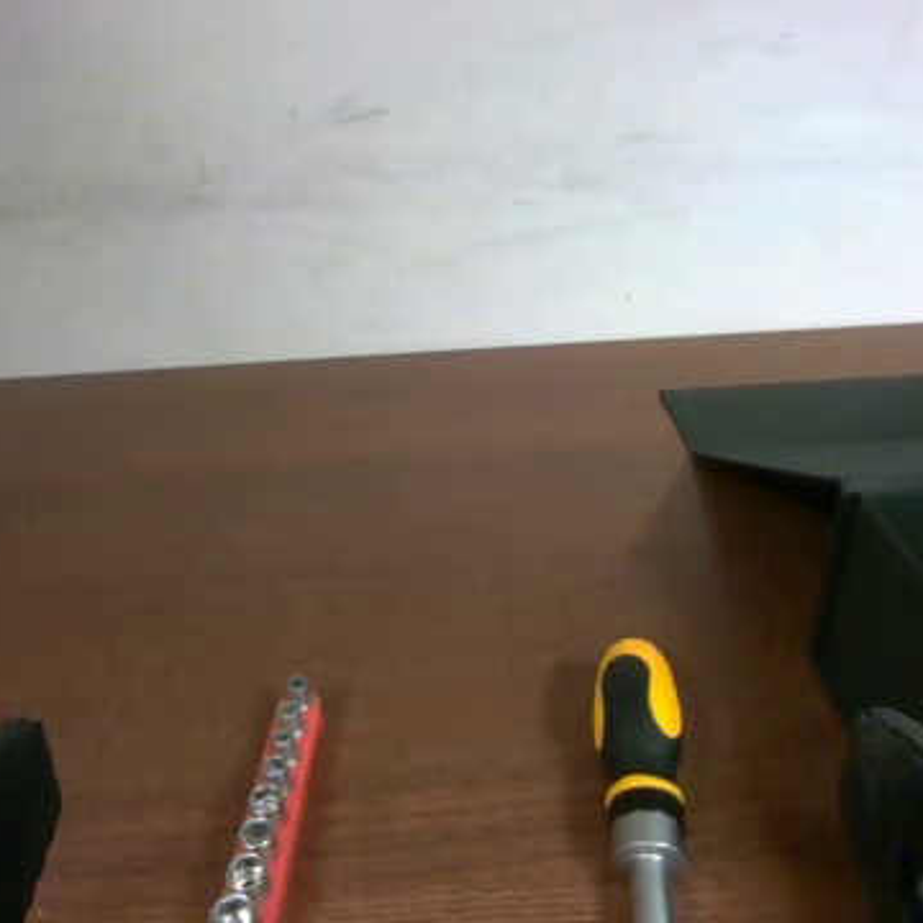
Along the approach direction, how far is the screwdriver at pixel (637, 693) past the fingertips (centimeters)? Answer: 15.3 cm along the approach axis.
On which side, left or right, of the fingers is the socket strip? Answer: For the socket strip, it's left.
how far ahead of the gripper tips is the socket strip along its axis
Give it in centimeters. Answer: 10.5 cm forward.
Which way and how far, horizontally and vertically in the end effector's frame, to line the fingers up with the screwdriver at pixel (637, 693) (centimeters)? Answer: The gripper should go 6.4 cm right and 12.6 cm down.
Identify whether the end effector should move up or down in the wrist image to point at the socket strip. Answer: Down, as the camera sees it.
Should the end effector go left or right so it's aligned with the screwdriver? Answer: Right, as far as I can tell.
